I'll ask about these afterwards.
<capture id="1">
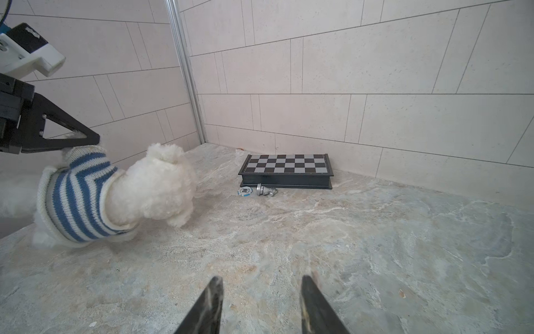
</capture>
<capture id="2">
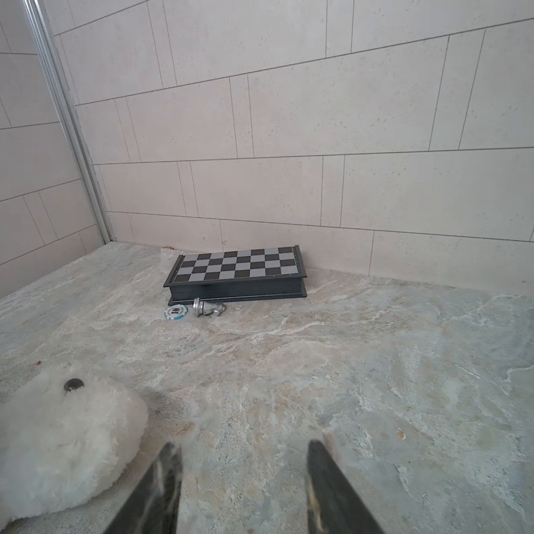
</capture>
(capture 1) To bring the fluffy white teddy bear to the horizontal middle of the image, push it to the right.
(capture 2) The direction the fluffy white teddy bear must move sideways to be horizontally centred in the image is right.
